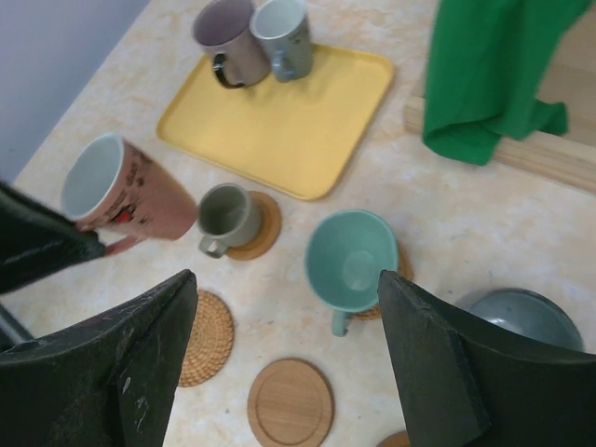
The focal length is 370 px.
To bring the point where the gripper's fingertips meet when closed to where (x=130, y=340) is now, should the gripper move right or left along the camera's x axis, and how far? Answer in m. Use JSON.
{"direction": "left", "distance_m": 0.036}

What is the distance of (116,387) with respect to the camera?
8.0cm

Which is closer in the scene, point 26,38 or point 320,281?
point 320,281

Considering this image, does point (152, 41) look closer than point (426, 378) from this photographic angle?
No

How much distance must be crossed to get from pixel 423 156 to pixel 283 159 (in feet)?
0.564

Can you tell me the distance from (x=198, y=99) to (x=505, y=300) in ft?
1.601

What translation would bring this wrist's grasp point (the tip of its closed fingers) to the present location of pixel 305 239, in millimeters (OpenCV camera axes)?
(13, -5, 278)

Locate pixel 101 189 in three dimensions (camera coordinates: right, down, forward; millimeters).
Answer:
(-155, -29, 288)

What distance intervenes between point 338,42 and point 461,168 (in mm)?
263

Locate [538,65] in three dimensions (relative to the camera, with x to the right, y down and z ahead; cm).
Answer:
(15.2, -10.1, 22.7)

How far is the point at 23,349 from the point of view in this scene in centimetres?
7.1

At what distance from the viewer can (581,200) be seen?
0.355 metres

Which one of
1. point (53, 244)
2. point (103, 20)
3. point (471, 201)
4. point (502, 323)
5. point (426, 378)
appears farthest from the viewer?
point (103, 20)

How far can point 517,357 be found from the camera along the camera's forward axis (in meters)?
0.063

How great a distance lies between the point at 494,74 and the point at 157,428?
0.293m

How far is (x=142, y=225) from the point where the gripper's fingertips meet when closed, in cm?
17.5

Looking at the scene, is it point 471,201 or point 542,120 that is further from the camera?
point 471,201

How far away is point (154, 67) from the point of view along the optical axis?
62.3 centimetres

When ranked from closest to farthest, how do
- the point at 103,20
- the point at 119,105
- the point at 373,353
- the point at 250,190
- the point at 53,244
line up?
the point at 53,244 < the point at 373,353 < the point at 250,190 < the point at 119,105 < the point at 103,20

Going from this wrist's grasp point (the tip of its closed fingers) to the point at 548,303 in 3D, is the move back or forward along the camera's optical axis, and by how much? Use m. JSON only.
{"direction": "forward", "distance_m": 0.102}

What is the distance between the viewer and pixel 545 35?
0.678ft

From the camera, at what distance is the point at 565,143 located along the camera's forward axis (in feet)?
1.068

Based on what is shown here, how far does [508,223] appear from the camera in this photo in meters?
0.367

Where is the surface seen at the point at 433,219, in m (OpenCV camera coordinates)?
(0.146, -0.008, 0.391)

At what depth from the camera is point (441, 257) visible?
0.375 meters

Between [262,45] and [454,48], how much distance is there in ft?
0.914

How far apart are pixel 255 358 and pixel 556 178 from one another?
14.19 inches
